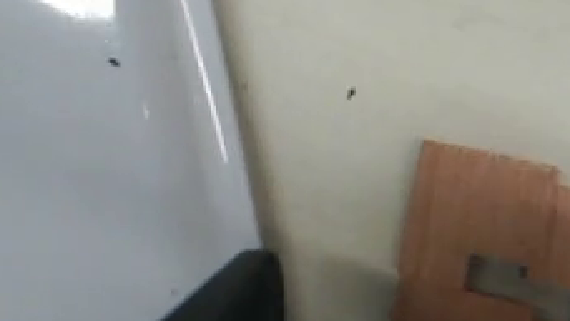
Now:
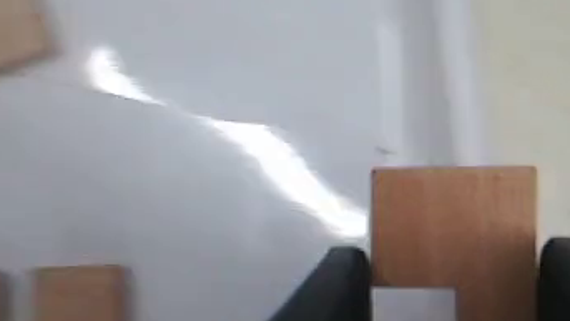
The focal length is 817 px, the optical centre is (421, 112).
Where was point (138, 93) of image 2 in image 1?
out of view
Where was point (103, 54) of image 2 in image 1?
out of view
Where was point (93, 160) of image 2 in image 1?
out of view
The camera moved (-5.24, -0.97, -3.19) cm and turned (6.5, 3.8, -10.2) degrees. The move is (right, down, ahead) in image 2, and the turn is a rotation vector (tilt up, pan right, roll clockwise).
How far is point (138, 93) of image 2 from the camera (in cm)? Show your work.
Match in image 1: out of view, so can't triangulate
Estimated depth: about 18.8 cm
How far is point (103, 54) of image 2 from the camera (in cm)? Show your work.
Match in image 1: out of view, so can't triangulate
Estimated depth: about 18.9 cm
